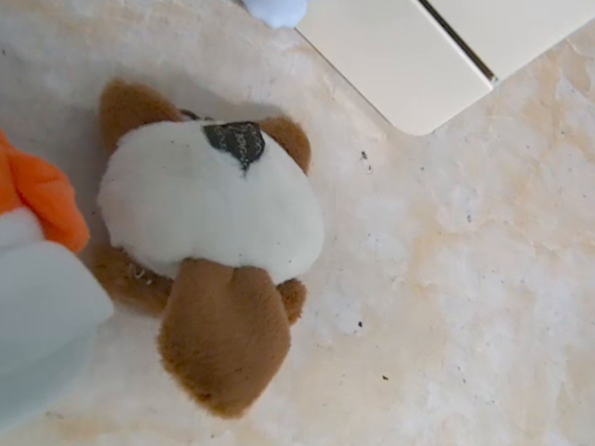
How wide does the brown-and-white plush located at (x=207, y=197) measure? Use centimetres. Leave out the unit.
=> 6.9
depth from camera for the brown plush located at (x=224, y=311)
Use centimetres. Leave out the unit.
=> 16.2
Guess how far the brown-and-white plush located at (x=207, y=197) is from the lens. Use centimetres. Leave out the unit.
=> 16.7
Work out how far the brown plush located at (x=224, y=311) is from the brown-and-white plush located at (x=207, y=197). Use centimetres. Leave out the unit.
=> 3.2
